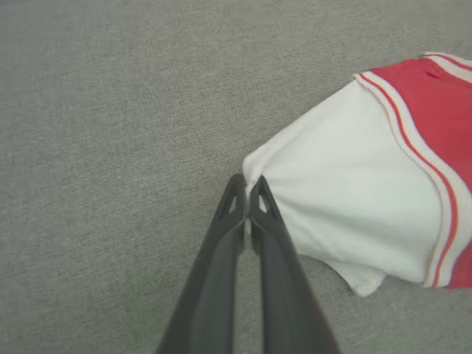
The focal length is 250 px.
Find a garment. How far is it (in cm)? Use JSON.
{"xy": [382, 168], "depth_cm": 15.3}
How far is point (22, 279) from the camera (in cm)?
14.1
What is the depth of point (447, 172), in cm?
15.6
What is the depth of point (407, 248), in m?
0.148
